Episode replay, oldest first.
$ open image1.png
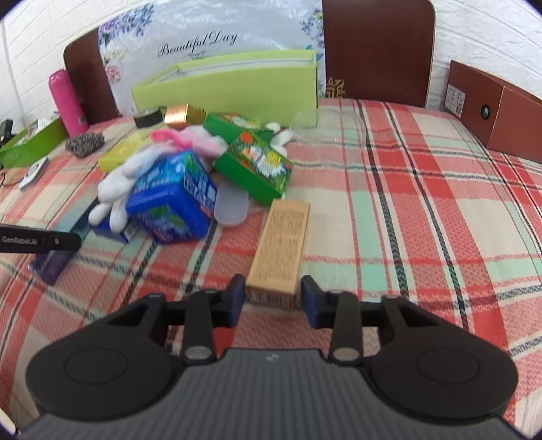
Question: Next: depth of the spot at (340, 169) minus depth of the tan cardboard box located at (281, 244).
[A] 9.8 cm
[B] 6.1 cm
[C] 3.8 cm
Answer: A

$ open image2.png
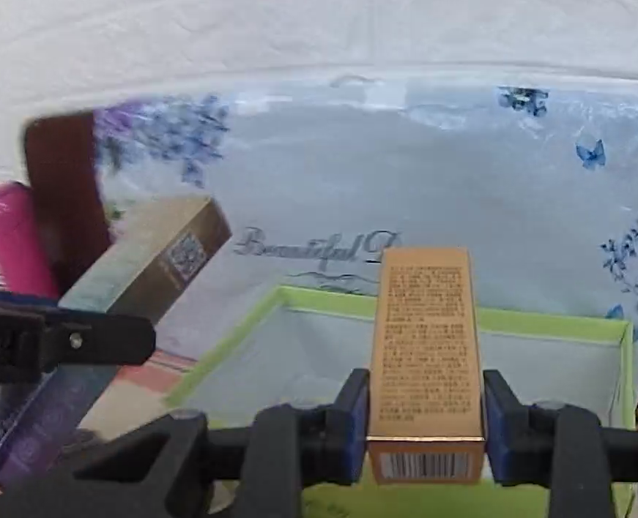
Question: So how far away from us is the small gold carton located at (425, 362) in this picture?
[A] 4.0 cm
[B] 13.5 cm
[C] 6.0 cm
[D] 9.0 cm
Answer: B

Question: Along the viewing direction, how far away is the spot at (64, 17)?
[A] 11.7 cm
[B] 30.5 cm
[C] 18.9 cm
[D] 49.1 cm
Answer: D

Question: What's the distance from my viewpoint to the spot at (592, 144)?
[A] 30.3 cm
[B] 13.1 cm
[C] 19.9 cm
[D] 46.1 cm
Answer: A

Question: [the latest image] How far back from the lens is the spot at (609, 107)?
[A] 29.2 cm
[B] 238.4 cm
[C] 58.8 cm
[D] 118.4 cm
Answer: A

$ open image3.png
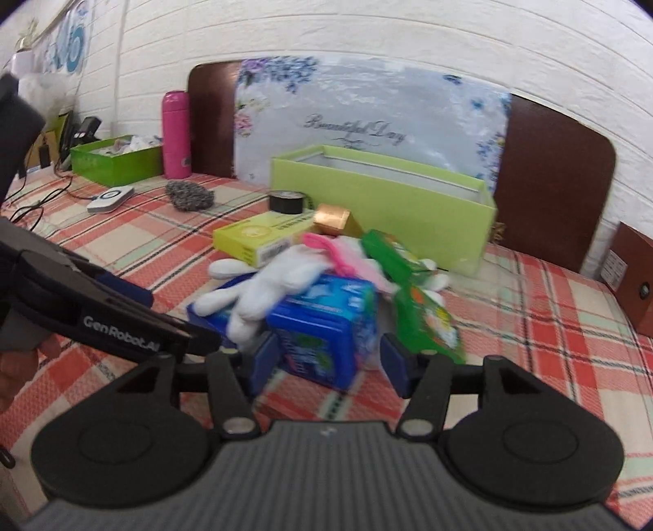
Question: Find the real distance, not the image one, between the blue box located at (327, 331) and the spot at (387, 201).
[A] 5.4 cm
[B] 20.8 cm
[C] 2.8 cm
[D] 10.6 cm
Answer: B

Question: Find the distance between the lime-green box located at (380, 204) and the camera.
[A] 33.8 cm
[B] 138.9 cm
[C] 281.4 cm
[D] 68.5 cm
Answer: A

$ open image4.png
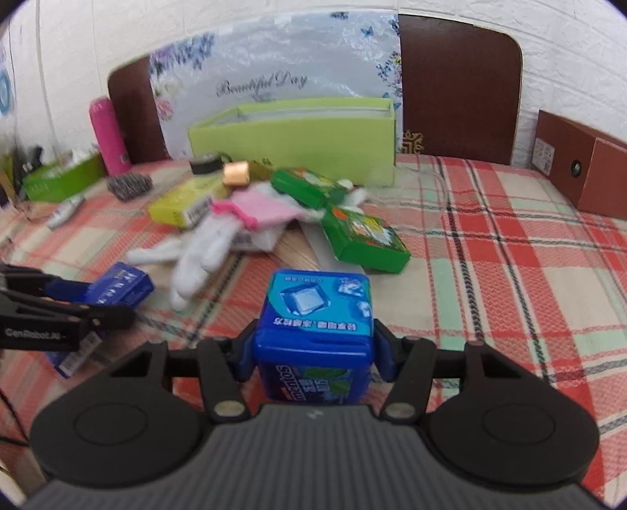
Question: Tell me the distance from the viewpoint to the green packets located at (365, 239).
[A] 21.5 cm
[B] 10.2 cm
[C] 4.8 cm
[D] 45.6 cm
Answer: A

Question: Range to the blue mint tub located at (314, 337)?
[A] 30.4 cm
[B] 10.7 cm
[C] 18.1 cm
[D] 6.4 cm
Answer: B

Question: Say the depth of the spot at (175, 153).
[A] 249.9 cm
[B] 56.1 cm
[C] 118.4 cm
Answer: B

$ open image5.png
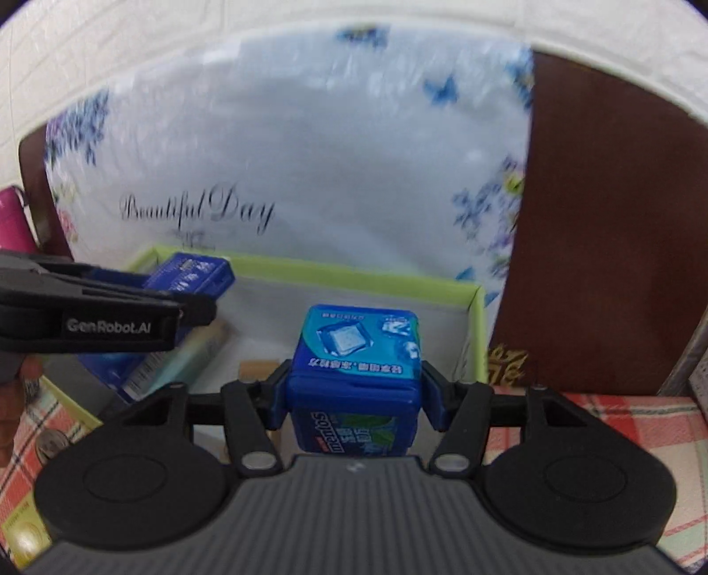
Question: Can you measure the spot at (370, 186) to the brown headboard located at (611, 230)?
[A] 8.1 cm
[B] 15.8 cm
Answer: B

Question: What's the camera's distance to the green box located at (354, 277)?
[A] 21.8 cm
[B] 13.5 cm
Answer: A

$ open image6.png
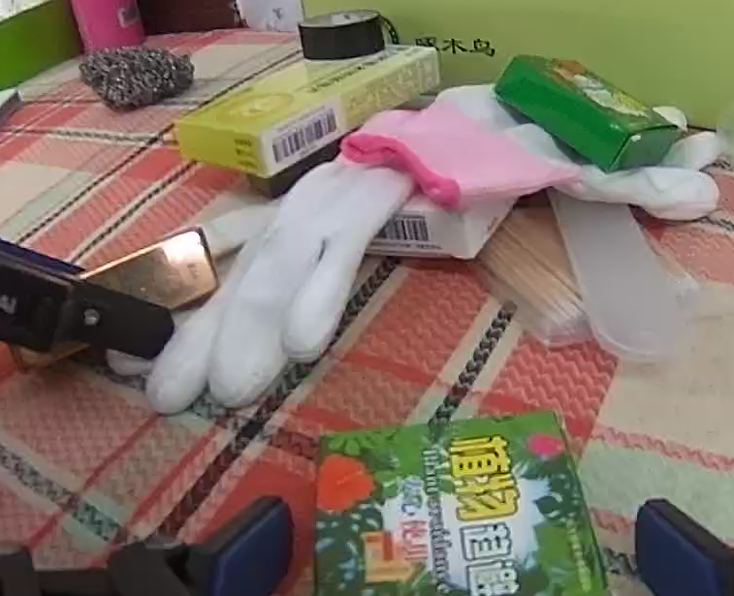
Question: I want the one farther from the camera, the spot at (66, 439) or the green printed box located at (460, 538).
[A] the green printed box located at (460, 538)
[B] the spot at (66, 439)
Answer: B

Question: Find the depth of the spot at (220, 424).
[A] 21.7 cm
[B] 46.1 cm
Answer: A

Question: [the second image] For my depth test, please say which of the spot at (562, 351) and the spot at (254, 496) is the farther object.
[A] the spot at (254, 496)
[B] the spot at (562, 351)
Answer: B

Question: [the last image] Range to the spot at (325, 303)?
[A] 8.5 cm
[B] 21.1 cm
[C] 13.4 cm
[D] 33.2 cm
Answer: B

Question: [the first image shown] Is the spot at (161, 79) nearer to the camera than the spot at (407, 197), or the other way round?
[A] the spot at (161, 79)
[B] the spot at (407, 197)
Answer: B

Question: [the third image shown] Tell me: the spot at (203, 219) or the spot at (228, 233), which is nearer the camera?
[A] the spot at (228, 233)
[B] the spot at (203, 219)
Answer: A

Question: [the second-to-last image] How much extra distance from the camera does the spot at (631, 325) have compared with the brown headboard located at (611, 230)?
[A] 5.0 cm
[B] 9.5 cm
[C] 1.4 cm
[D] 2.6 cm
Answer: D

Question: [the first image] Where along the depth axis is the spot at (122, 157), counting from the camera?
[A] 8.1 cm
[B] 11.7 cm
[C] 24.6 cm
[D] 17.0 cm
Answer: C

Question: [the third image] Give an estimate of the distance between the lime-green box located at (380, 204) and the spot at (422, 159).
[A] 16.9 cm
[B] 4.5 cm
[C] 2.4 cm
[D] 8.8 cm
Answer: A

